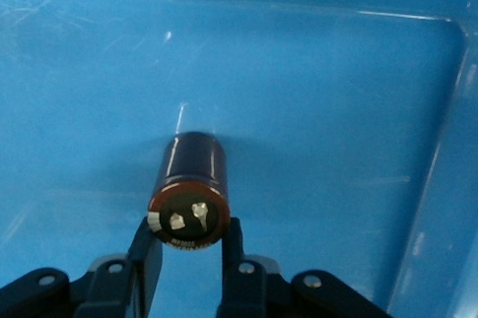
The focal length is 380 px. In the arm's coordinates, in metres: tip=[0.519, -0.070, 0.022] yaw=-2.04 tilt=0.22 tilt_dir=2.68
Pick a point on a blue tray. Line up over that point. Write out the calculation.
Blue tray: at (448, 165)
Spot straight below the gripper: (193, 216)
Error right in the picture ≈ 0.121 m
Error up in the picture ≈ 0.030 m
Picture right, in the arm's axes = (cos(yaw), sin(yaw)) = (cos(-2.04), sin(-2.04)) = (-0.452, -0.892)
Picture up, in the arm's axes = (-sin(yaw), cos(yaw)) = (0.892, -0.452)
Move = error right × picture right + error up × picture up = 0.121 × (-0.452, -0.892) + 0.030 × (0.892, -0.452) = (-0.028, -0.121) m
Target = tip + move = (0.519, -0.070) + (-0.028, -0.121) = (0.491, -0.191) m
Length of the move = √((-0.028)² + (-0.121)²) = 0.124 m
Lined up already (within 0.02 m)? 0.124 ≥ 0.02, so no
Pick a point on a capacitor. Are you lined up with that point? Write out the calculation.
Capacitor: at (190, 183)
Spot straight below the gripper: (193, 216)
Error right in the picture ≈ 0.003 m
Error up in the picture ≈ 0.044 m
Picture right, in the arm's axes = (cos(yaw), sin(yaw)) = (cos(-2.04), sin(-2.04)) = (-0.452, -0.892)
Picture up, in the arm's axes = (-sin(yaw), cos(yaw)) = (0.892, -0.452)
Move = error right × picture right + error up × picture up = 0.003 × (-0.452, -0.892) + 0.044 × (0.892, -0.452) = (0.038, -0.023) m
Target = tip + move = (0.519, -0.070) + (0.038, -0.023) = (0.557, -0.093) m
Length of the move = √(0.038² + (-0.023)²) = 0.044 m
Lined up (within 0.02 m)? 0.044 ≥ 0.02, so no
